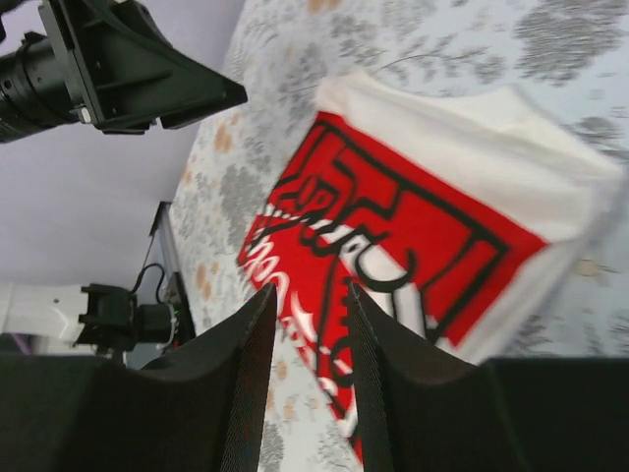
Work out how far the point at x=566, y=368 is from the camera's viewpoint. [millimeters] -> 33 mm
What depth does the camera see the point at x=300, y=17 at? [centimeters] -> 45.1 cm
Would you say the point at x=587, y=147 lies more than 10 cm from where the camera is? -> Yes
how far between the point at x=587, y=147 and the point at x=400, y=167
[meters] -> 0.119 m
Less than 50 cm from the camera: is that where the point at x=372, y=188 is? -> Yes
